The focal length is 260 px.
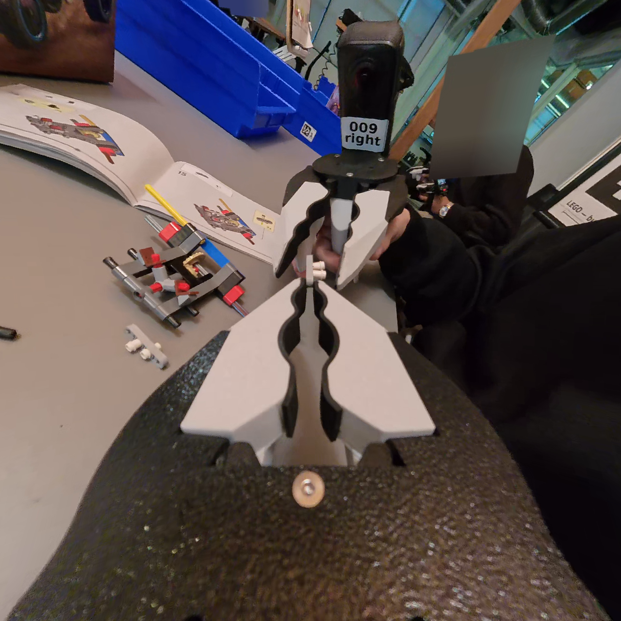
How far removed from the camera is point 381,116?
0.212 m

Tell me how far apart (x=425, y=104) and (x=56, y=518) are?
4.289 metres

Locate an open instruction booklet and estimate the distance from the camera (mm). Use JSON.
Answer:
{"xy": [101, 144], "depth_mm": 208}

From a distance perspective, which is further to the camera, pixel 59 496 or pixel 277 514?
pixel 59 496

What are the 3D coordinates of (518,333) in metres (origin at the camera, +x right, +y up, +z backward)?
(0.216, -0.024, -0.271)

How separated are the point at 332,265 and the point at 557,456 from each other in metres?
0.216

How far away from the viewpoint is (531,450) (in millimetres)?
181

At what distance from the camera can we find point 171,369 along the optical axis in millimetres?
152

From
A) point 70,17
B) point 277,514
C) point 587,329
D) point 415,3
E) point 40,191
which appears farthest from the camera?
point 415,3

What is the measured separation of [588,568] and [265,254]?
31.2 cm

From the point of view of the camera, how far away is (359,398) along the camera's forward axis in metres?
0.072

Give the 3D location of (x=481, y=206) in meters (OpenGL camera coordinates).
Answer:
(0.498, 0.302, -0.758)

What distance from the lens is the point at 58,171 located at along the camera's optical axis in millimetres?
196

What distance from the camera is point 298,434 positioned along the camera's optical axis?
166 mm

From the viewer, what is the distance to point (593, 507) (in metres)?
0.148

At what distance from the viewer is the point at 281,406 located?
70mm

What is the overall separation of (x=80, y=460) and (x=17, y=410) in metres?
0.033

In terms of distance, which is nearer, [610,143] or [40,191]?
[40,191]
